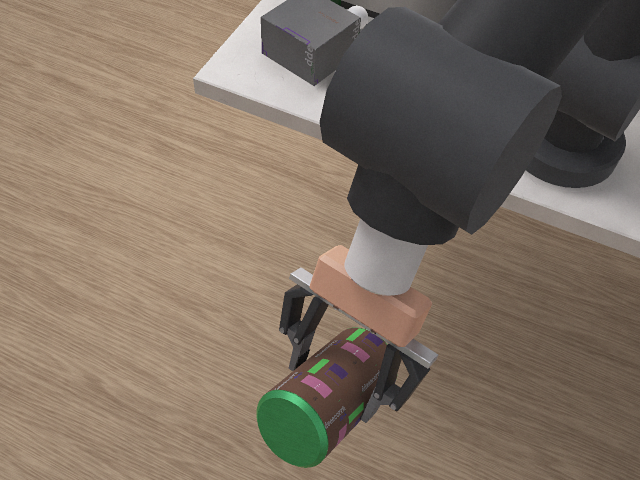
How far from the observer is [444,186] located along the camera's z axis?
0.394 meters

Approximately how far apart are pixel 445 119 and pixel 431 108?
1.0 centimetres

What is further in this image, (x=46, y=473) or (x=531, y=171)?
(x=46, y=473)

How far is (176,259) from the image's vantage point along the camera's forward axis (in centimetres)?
159.2

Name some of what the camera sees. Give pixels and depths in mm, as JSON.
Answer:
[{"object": "box", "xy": [308, 36], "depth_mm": 869}]

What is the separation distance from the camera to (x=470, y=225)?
0.414 metres

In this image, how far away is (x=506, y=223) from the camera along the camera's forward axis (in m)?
1.695

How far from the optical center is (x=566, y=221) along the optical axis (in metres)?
0.806

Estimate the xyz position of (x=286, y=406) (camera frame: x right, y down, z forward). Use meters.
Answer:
(-0.025, 0.124, 0.508)

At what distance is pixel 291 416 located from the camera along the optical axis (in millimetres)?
508

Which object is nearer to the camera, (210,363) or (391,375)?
(391,375)

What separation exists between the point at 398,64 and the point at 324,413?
257mm

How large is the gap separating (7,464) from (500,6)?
1.271 metres

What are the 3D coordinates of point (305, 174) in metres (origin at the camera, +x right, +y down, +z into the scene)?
(-0.037, -0.169, 1.760)

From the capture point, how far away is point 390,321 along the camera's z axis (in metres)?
0.488

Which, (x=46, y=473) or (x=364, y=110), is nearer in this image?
(x=364, y=110)

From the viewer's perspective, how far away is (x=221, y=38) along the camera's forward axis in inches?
81.13

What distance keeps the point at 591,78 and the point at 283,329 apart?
1.409 feet
